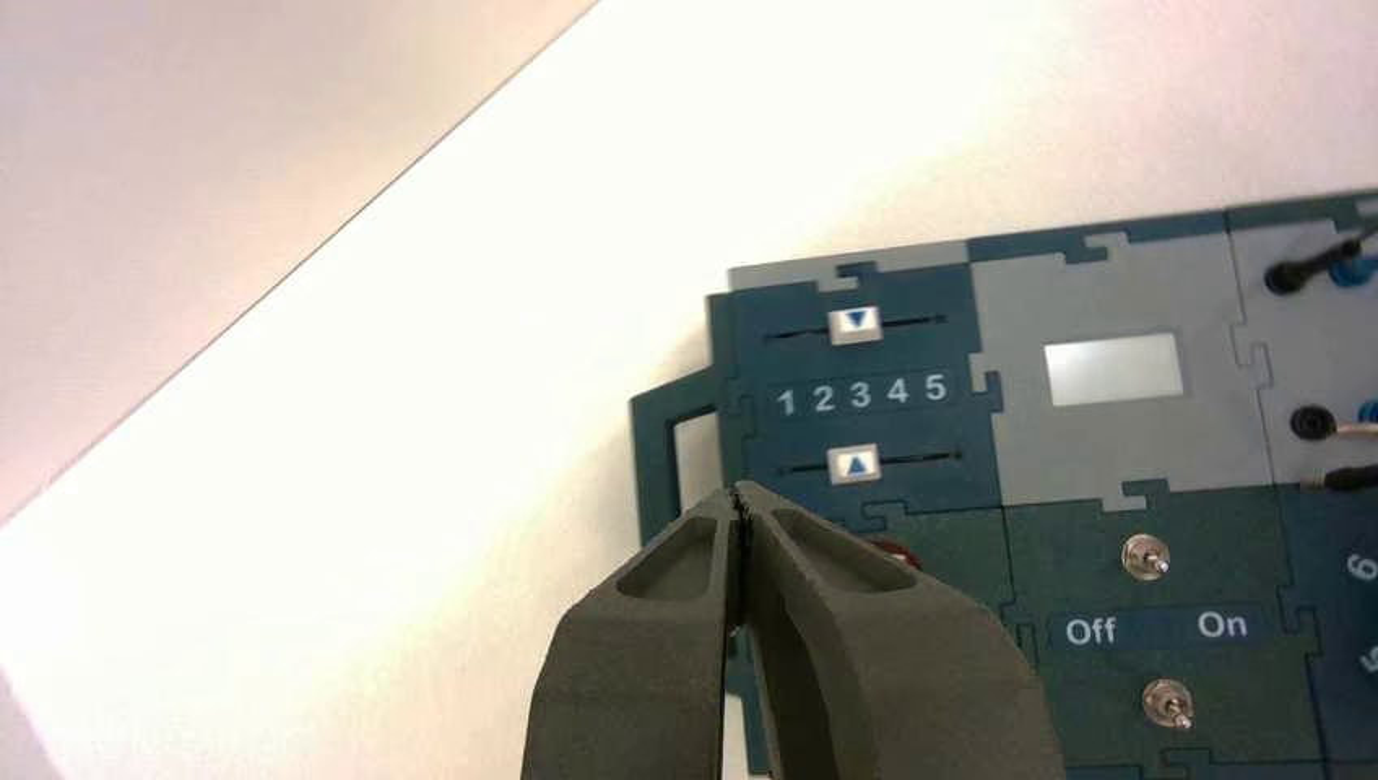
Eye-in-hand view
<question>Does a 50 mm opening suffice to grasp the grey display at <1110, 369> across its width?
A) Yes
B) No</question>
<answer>A</answer>
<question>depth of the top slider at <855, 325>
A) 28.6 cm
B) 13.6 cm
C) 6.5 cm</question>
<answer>A</answer>
